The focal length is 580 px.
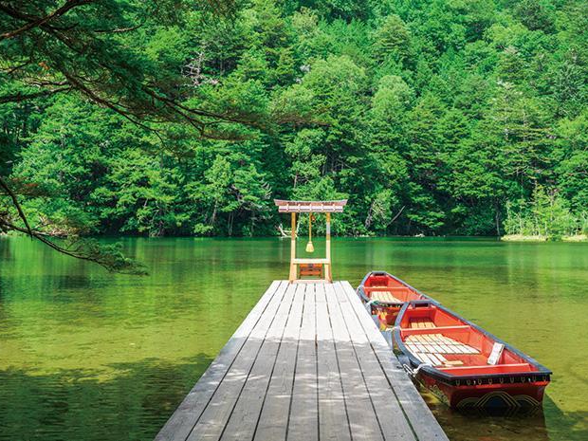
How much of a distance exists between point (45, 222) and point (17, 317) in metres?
6.42

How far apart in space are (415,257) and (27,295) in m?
17.8

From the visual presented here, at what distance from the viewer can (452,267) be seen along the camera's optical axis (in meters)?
21.8

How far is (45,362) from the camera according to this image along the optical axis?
787 cm

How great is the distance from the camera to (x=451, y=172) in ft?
191

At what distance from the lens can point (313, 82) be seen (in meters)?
55.6

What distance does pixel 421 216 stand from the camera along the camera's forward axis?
57.8 metres

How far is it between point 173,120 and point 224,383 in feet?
8.28

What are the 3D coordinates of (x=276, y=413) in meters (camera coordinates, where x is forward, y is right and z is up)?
(4.36, -0.13, -1.45)

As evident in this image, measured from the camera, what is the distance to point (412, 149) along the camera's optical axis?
192 ft

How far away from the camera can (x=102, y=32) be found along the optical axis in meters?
4.92

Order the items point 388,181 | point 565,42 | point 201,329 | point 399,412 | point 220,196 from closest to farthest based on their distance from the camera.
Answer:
point 399,412, point 201,329, point 220,196, point 388,181, point 565,42

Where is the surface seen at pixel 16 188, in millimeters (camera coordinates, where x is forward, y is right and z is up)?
(5191, -2432, 283)

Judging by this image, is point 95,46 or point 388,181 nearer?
point 95,46

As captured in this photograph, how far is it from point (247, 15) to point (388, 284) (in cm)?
5063

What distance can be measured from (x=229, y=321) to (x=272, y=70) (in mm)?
49733

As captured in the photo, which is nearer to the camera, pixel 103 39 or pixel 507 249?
pixel 103 39

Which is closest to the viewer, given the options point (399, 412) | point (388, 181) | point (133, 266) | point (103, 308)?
point (399, 412)

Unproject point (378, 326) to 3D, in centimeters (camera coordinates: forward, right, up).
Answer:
(816, 119, -149)

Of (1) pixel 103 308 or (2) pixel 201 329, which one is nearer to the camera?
(2) pixel 201 329

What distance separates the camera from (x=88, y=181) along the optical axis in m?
48.0

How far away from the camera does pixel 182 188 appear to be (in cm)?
4914

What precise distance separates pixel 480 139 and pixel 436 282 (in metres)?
43.4
